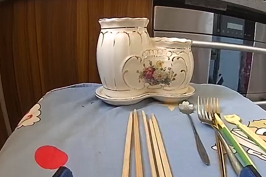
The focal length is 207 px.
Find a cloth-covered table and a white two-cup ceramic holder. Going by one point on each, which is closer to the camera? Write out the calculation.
Cloth-covered table: at (90, 134), depth: about 26.1 cm
White two-cup ceramic holder: at (145, 62), depth: about 33.1 cm
Depths: 26.1 < 33.1
Closer: cloth-covered table
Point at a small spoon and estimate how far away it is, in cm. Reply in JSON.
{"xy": [197, 132], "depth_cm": 28.4}
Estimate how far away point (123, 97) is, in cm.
34.9
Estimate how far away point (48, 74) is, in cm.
53.6
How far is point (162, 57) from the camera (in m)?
0.34
